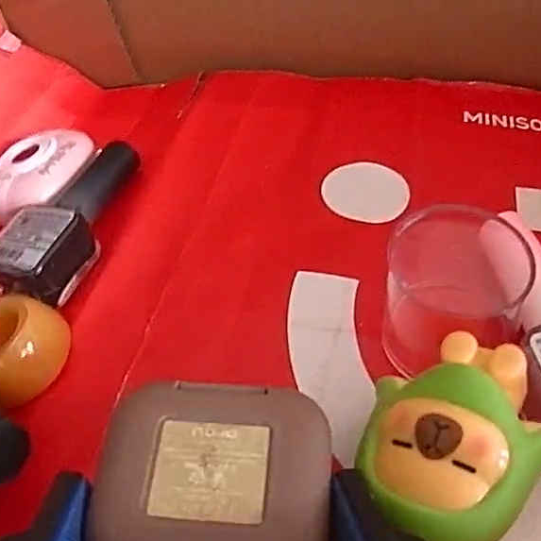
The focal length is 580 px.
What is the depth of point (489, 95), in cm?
21.3
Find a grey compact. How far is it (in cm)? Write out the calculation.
Pixel: (211, 491)
Edge pixels: (94, 486), (328, 501)
Apparent span = √((328 - 94)² + (501 - 486)²) = 234 px
True span ≈ 4.6 cm
Depth = focal length × true span / apparent span = 580 × 4.6 / 234 = 11.4 cm
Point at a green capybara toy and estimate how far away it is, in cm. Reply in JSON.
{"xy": [451, 467], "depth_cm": 10.3}
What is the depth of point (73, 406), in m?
0.172
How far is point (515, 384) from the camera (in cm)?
11.3
